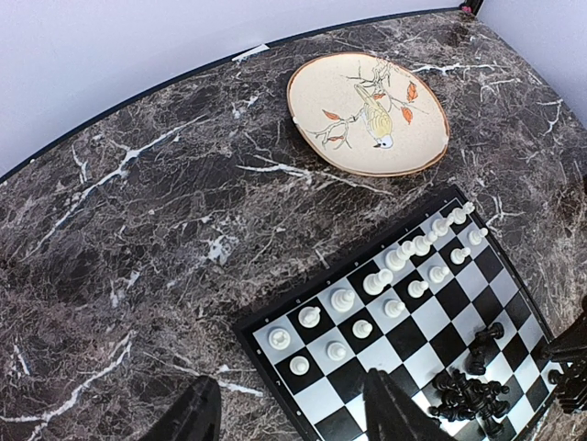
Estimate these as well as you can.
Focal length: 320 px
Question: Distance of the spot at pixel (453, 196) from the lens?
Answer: About 12.4 inches.

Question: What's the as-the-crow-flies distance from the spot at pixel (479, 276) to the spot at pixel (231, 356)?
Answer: About 10.1 inches.

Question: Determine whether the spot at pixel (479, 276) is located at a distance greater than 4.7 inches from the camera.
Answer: Yes.

